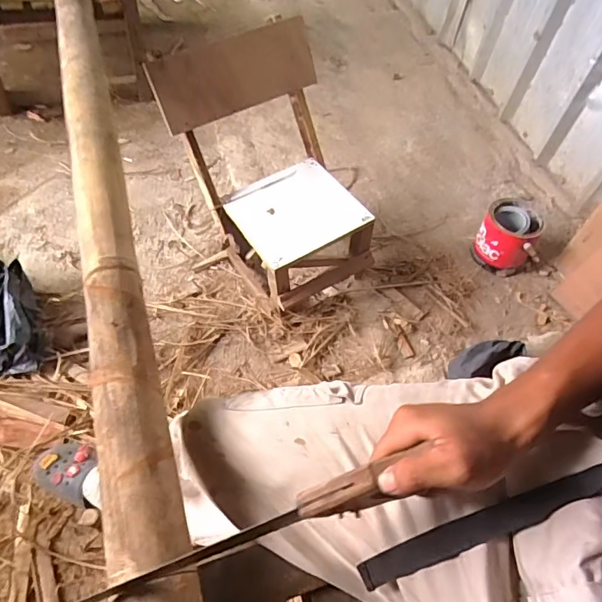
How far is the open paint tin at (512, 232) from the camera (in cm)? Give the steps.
Edge pixels: (522, 202), (491, 271)
Real span ≈ 21.0 cm
Span in the image = sqrt((522 - 491)^2 + (271 - 202)^2) = 76 px
Focal length ≈ 480 px
Distance from the camera = focal length * real span / span in the image = 480 * 21.0 / 76 = 132.6 cm
